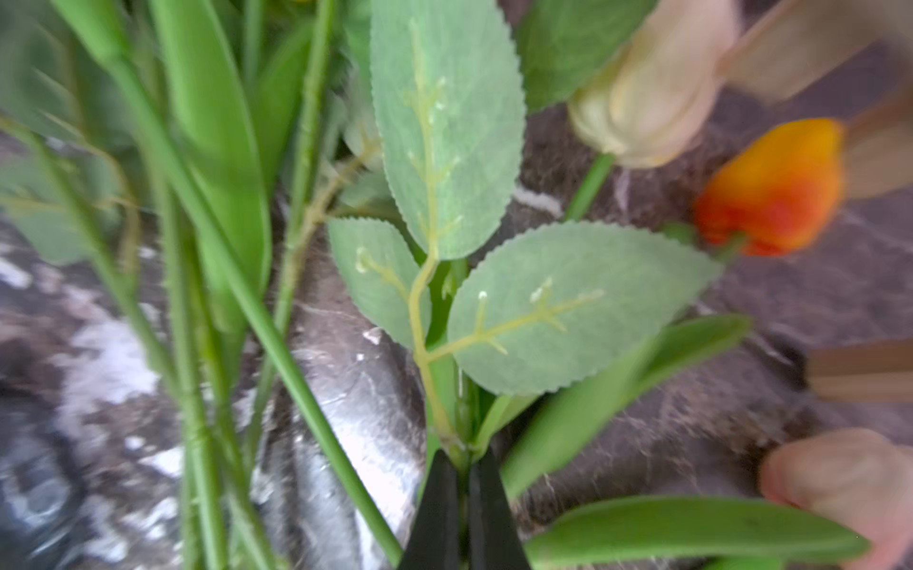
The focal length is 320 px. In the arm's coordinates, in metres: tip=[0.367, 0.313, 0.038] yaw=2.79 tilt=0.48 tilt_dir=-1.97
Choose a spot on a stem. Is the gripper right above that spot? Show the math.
Stem: pixel (150, 123)
Where the gripper would land: (453, 428)
Error right in the image ≈ -0.080 m
Error up in the image ≈ 0.089 m
Image right, in the arm's axes = (cos(yaw), sin(yaw)) = (cos(2.79), sin(2.79)) = (-0.939, 0.344)
Image up, in the arm's axes = (-sin(yaw), cos(yaw)) = (-0.344, -0.939)
Move = error right * image right + error up * image up = -0.080 * (-0.939, 0.344) + 0.089 * (-0.344, -0.939) = (0.045, -0.111) m
New position = tip + move = (0.367, 0.313) + (0.045, -0.111) = (0.412, 0.202) m
Length of the move = sqrt(0.045^2 + (-0.111)^2) = 0.120 m
Lined up (within 0.02 m)? 0.120 >= 0.02, so no
